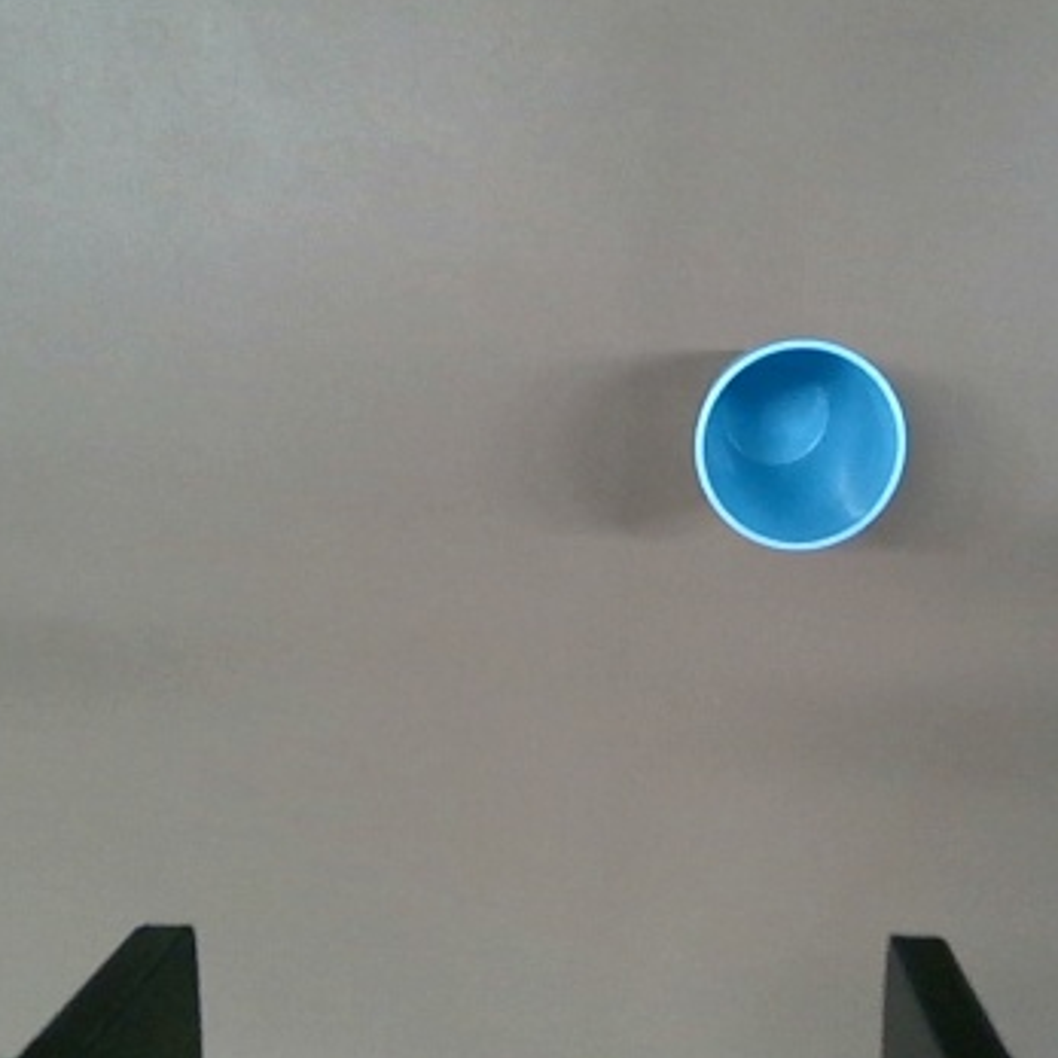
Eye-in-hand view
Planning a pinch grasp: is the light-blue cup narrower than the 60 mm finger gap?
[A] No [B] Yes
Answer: A
